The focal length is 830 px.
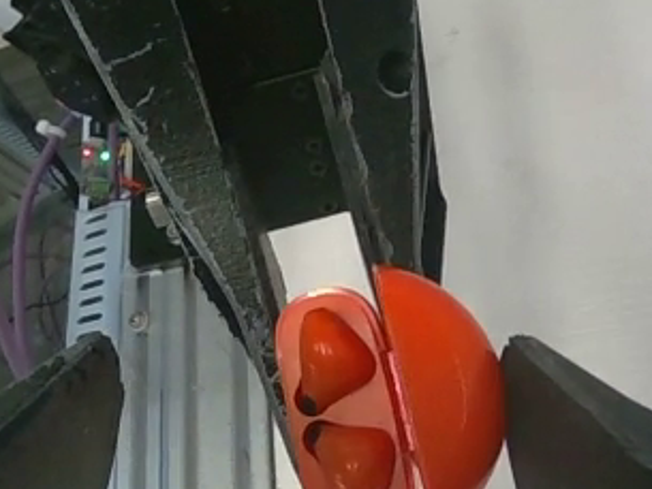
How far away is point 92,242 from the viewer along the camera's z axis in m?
0.52

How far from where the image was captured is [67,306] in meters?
0.51

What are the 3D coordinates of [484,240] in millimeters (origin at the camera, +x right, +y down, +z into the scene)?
(79, -2, 416)

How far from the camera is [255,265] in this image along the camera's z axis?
0.17 m

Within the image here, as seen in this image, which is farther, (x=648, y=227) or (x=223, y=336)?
(x=223, y=336)

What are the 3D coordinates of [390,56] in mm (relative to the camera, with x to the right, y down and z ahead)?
(13, -38, 169)

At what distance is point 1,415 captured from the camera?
10.2cm

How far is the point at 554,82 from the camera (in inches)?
17.23

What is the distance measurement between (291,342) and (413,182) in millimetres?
42

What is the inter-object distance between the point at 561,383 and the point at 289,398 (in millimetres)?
60

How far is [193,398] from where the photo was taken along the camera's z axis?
1.461ft

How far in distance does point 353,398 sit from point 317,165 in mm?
80

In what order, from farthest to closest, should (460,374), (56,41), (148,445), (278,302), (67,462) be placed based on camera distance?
(148,445)
(56,41)
(278,302)
(460,374)
(67,462)

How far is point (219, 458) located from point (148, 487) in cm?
4.3

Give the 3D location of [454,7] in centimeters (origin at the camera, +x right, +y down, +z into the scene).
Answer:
(7.4, -13.6, 48.0)

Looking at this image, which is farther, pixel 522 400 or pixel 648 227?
pixel 648 227

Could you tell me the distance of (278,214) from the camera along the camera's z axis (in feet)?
0.75

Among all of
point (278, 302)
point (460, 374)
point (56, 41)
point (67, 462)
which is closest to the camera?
point (67, 462)

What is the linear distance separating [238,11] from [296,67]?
0.02 meters

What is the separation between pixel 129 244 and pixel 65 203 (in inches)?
2.79

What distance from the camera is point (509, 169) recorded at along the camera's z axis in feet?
1.40

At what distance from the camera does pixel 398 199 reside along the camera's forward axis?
172 mm

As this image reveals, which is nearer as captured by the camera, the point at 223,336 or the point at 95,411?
the point at 95,411
